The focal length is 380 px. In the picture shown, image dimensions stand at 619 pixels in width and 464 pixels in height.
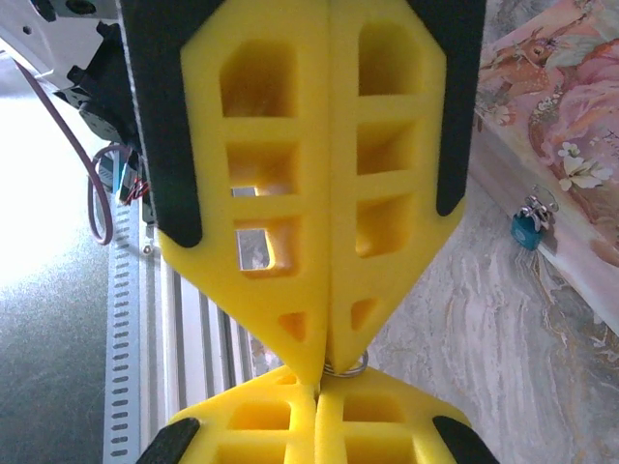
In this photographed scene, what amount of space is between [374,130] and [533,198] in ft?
0.81

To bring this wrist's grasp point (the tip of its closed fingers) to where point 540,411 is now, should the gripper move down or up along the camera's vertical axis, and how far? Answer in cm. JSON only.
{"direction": "down", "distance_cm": 9.9}

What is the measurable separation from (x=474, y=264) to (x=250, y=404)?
298 millimetres

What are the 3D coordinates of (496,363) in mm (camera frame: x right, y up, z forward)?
(147, -105, 297)

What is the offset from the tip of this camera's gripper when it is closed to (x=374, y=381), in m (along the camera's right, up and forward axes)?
(0.012, 0.005, -0.018)

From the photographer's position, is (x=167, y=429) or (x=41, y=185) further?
(x=41, y=185)

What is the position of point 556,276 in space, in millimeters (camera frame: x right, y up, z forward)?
(201, -37, 308)

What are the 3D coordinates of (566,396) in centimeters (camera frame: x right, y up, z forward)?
(19.0, -12.4, 27.9)

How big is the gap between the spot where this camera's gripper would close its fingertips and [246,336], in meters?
0.29

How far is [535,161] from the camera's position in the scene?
0.26m

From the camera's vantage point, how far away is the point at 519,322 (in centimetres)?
30.3

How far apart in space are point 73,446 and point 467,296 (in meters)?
0.41

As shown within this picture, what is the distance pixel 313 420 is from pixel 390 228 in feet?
0.12

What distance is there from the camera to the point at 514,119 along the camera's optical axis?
10.71 inches

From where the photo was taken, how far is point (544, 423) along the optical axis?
0.909 feet

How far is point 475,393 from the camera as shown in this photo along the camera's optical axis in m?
0.29

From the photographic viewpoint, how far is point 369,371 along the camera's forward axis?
81mm

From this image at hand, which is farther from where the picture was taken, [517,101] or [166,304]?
[166,304]

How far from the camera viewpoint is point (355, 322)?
0.07 metres

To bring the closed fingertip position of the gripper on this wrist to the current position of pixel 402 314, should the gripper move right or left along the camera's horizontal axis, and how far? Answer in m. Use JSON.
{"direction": "right", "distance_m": 0.078}

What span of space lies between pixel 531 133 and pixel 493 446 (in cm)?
23.2

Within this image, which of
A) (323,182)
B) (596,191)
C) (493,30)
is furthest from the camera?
(493,30)

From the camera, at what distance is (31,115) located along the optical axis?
0.56m

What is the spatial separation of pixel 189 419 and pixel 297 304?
0.03 meters

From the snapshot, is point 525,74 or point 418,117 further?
point 525,74

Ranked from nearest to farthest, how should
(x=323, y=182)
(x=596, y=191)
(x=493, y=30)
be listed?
(x=323, y=182), (x=596, y=191), (x=493, y=30)

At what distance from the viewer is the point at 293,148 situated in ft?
0.20
